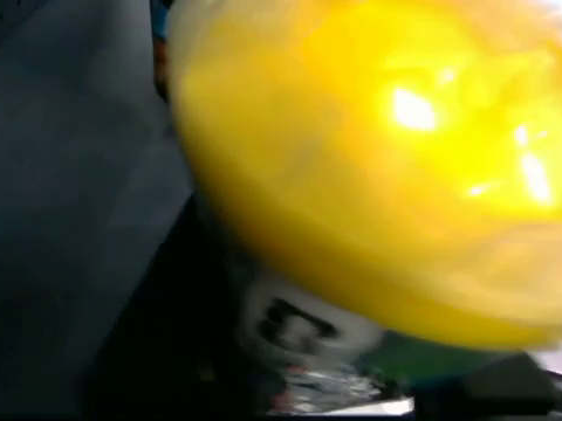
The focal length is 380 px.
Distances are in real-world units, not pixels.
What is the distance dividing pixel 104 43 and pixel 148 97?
8.2 cm

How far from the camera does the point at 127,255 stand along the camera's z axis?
0.768ft

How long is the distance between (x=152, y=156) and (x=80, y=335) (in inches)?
5.19

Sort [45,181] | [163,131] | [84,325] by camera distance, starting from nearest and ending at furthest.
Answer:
[84,325] < [45,181] < [163,131]

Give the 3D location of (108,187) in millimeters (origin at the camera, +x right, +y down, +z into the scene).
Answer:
(-117, -15, 255)

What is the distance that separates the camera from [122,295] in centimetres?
22.2

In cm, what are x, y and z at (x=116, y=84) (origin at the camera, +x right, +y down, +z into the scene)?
(-13.6, -10.4, 31.3)

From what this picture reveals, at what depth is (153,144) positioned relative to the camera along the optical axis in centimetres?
28.4

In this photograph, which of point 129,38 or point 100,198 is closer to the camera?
point 100,198

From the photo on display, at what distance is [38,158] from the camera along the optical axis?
0.843 ft

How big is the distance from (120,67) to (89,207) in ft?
0.482

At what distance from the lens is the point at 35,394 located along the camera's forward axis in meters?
0.186

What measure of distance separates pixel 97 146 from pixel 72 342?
0.454 feet

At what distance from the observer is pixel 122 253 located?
235 millimetres

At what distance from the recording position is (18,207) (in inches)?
9.25

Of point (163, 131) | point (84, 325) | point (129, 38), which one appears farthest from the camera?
point (129, 38)

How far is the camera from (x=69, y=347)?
20.1cm

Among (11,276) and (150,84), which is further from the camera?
(150,84)

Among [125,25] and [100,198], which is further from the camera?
[125,25]

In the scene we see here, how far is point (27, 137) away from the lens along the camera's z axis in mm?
265

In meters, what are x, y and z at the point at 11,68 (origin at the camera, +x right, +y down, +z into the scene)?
(-0.218, -0.115, 0.301)

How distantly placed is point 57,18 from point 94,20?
1.24 inches

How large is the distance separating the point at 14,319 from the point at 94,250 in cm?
5.5
